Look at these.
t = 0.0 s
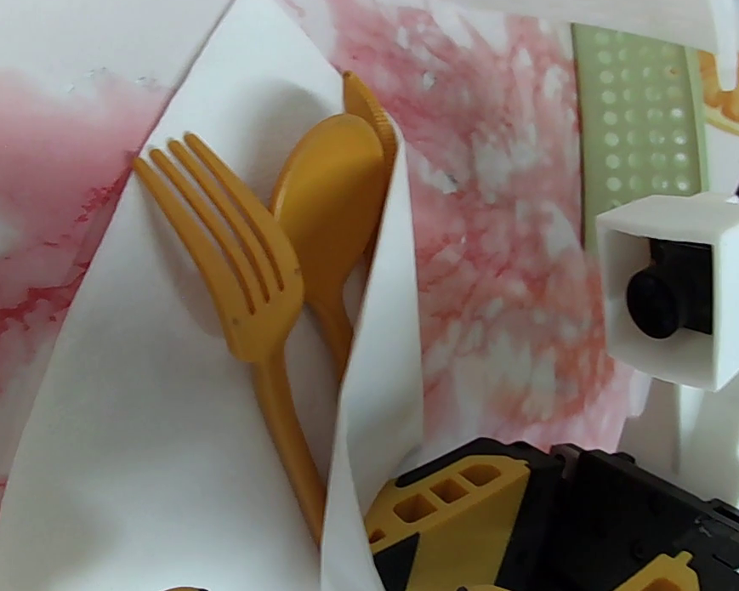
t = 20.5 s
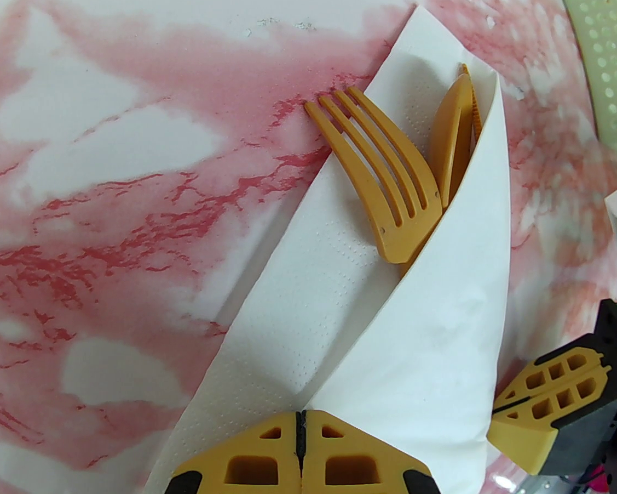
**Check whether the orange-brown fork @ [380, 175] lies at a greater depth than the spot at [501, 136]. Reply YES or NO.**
NO

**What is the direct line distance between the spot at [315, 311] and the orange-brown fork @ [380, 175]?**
Around 1.5 inches

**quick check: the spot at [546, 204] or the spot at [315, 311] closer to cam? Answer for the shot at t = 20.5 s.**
The spot at [315, 311]

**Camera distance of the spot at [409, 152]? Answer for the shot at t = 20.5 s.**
Around 3.6 inches

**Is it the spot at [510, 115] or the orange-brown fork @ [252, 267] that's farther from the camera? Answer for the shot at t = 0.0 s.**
The spot at [510, 115]

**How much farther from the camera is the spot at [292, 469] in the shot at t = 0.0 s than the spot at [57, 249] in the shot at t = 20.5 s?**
2.9 inches

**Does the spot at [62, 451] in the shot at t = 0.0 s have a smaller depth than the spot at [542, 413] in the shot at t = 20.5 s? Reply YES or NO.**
YES

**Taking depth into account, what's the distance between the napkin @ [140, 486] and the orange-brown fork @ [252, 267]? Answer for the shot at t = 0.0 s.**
Around 2.0 inches

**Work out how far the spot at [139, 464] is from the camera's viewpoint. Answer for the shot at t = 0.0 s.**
Around 4.1 inches

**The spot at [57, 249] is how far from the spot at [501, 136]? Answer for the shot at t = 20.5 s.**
Around 5.3 inches

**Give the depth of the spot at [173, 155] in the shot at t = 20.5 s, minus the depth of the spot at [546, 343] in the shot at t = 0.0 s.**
-8.9 inches

